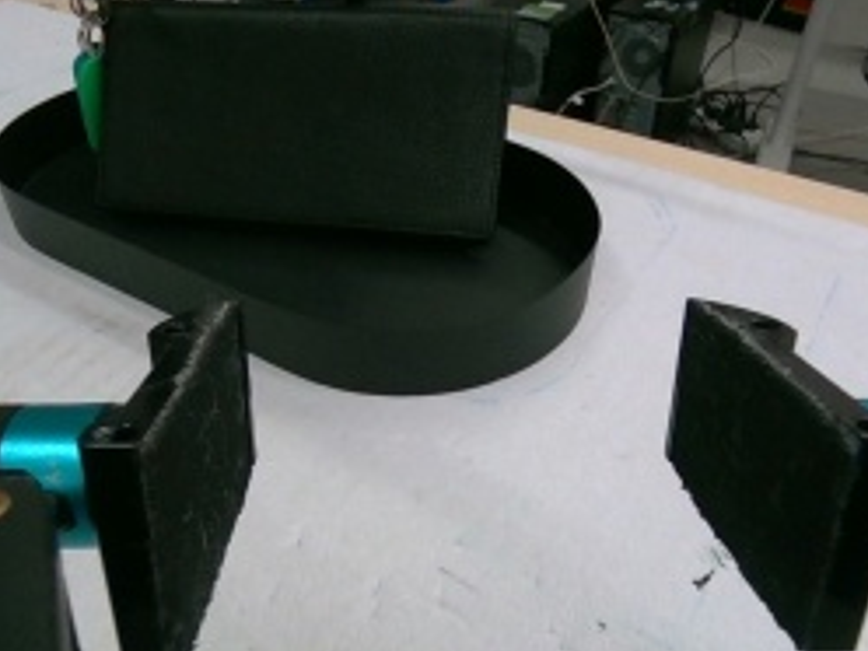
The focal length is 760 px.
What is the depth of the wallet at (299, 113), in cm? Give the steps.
True size ≈ 18.2 cm
Edge pixels: (104, 103), (506, 125)
Size in the image = sqrt((506 - 104)^2 + (125 - 103)^2) = 403 px
Distance from the camera = focal length * true size / size in the image = 760 * 18.2 / 403 = 34.3 cm
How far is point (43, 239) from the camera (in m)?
0.331
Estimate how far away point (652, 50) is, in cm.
152.9
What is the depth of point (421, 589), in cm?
21.1
